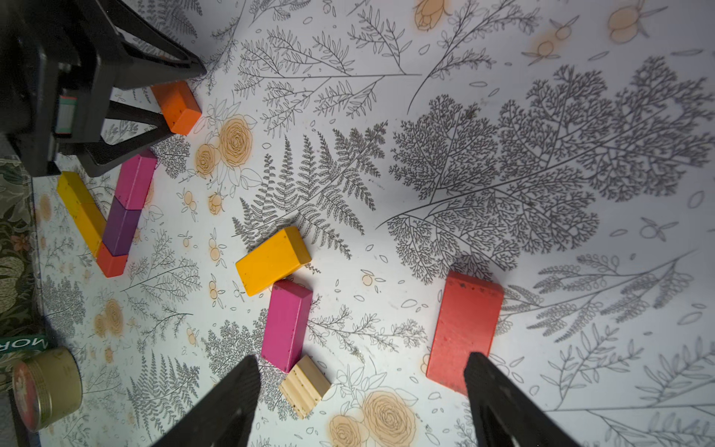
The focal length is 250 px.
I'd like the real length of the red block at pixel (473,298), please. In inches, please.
2.4
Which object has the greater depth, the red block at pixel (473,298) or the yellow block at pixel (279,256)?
yellow block
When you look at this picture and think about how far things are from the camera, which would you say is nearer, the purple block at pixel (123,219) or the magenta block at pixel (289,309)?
magenta block
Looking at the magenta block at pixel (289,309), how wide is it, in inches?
1.2
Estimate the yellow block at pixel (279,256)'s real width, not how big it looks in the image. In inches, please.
1.2
